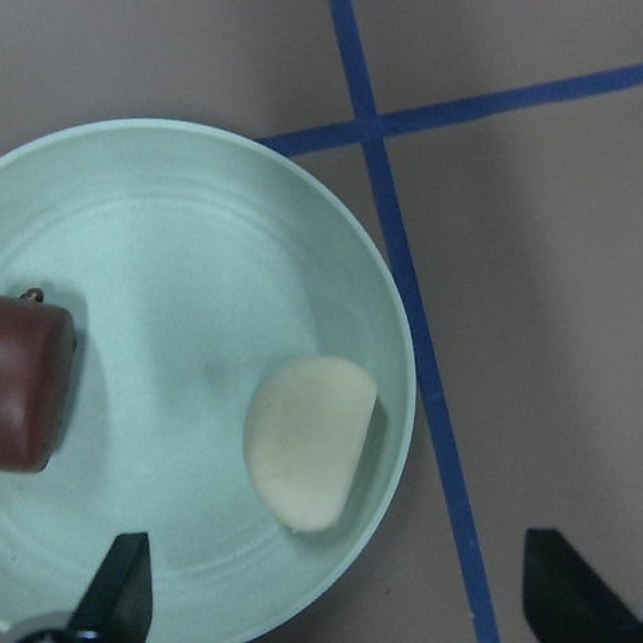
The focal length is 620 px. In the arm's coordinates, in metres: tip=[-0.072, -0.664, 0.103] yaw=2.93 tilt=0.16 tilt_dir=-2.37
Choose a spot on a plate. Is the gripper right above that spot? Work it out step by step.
Plate: at (188, 255)
Going straight down, the gripper lands at: (306, 493)
Gap right in the image ~ -0.044 m
Gap up in the image ~ 0.089 m
Image right, in the arm's axes = (cos(yaw), sin(yaw)) = (cos(2.93), sin(2.93)) = (-0.978, 0.210)
Image up, in the arm's axes = (-sin(yaw), cos(yaw)) = (-0.210, -0.978)
Move = gap right * image right + gap up * image up = -0.044 * (-0.978, 0.210) + 0.089 * (-0.210, -0.978) = (0.024, -0.096) m
Target = tip + move = (-0.072, -0.664) + (0.024, -0.096) = (-0.048, -0.760) m
Length of the move = sqrt(0.024**2 + (-0.096)**2) = 0.099 m
Lined up (within 0.02 m)? 0.099 >= 0.02, so no
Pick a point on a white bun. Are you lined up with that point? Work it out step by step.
White bun: at (311, 440)
Going straight down, the gripper lands at: (306, 493)
Gap right in the image ~ 0.001 m
Gap up in the image ~ 0.019 m
Image right, in the arm's axes = (cos(yaw), sin(yaw)) = (cos(2.93), sin(2.93)) = (-0.978, 0.210)
Image up, in the arm's axes = (-sin(yaw), cos(yaw)) = (-0.210, -0.978)
Move = gap right * image right + gap up * image up = 0.001 * (-0.978, 0.210) + 0.019 * (-0.210, -0.978) = (-0.005, -0.018) m
Target = tip + move = (-0.072, -0.664) + (-0.005, -0.018) = (-0.077, -0.682) m
Length of the move = sqrt((-0.005)**2 + (-0.018)**2) = 0.019 m
Lined up (within 0.02 m)? 0.019 < 0.02, so yes
